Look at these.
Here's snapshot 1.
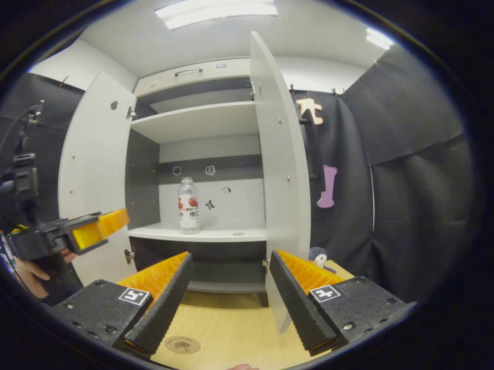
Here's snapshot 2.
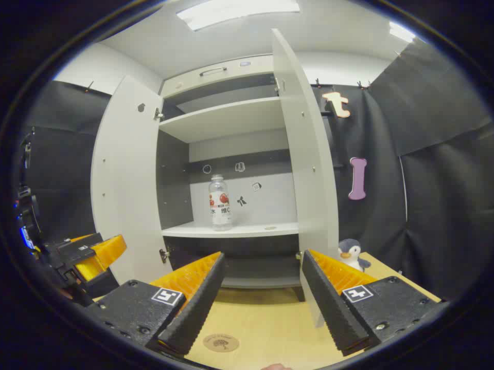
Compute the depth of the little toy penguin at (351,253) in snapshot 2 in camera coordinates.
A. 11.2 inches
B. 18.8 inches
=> B
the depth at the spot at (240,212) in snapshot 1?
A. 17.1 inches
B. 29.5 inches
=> B
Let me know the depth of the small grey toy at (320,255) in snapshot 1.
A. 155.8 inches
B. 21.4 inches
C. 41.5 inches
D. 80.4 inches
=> B
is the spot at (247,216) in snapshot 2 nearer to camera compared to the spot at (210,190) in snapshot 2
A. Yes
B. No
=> B
